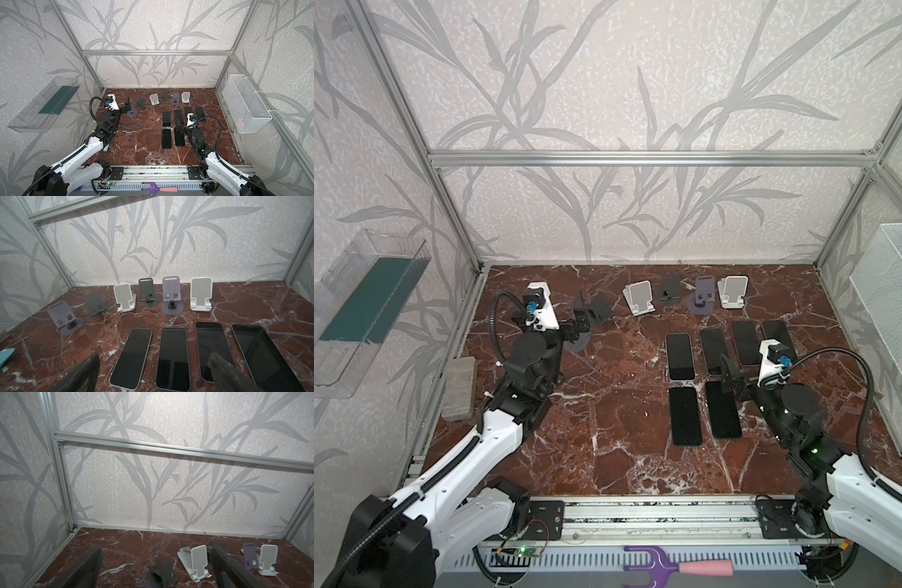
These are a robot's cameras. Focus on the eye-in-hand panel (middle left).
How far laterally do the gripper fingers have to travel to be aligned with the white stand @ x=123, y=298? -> I'd say 11.2 centimetres to the left.
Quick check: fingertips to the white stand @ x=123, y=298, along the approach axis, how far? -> Something like 32.6 centimetres.
